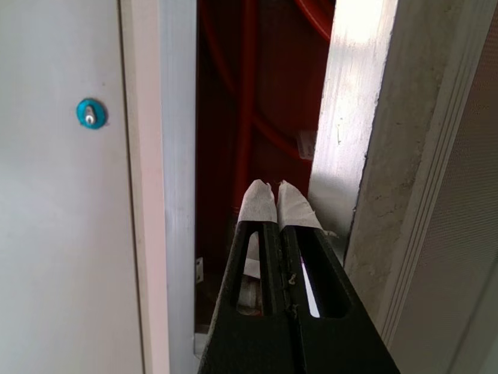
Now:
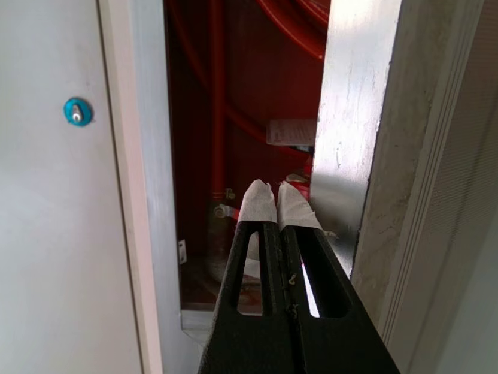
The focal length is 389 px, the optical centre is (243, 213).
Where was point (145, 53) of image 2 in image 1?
[174, 54]
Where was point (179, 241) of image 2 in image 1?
[197, 259]
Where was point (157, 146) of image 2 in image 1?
[180, 156]
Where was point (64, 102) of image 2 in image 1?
[77, 103]
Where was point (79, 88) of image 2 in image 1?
[94, 88]
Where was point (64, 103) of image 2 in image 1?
[77, 105]
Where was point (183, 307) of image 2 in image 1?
[197, 330]
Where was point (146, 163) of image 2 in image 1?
[167, 174]
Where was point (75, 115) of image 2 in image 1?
[88, 117]
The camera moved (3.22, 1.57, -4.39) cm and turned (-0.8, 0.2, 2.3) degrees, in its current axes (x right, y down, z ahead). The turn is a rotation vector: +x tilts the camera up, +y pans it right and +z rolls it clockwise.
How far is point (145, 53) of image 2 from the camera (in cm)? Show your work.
In image 1: (174, 54)
Lens distortion: small
Corrected for the turn = (174, 54) rotated by (0.8, -0.2, -2.3) degrees = (166, 50)
Parallax in x = 166 - 145 = 21 px
Pixels from centre = 166 - 243 = -77 px
Depth = (focal length * move right - pixels from centre * move ahead) / parallax = (389 * 3.22 - (-77) * (-4.39)) / 21 = (1252.58 - 338.03) / 21 = 914.55 / 21 = 43.5 cm
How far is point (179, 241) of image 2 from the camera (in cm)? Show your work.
In image 1: (197, 259)
Lens distortion: small
Corrected for the turn = (197, 259) rotated by (0.8, -0.2, -2.3) degrees = (197, 255)
Parallax in x = 197 - 179 = 18 px
Pixels from centre = 197 - 243 = -46 px
Depth = (focal length * move right - pixels from centre * move ahead) / parallax = (389 * 3.22 - (-46) * (-4.39)) / 18 = (1252.58 - 201.94) / 18 = 1050.64 / 18 = 58.4 cm
